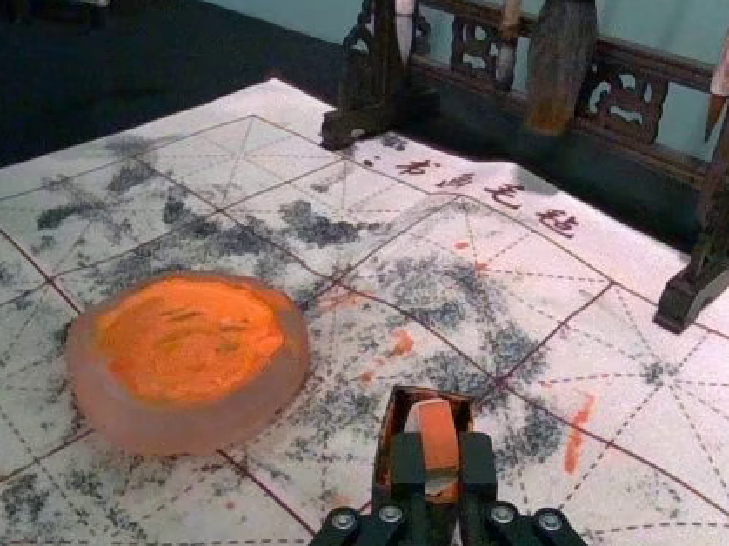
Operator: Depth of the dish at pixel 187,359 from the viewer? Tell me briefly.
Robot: Depth: 28.0 centimetres.
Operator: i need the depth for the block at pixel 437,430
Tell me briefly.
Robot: It's roughly 16.1 centimetres from the lens.
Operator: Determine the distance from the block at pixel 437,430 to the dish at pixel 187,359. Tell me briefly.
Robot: roughly 14.8 centimetres
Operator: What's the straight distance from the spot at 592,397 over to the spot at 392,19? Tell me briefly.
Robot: About 27.0 centimetres apart.
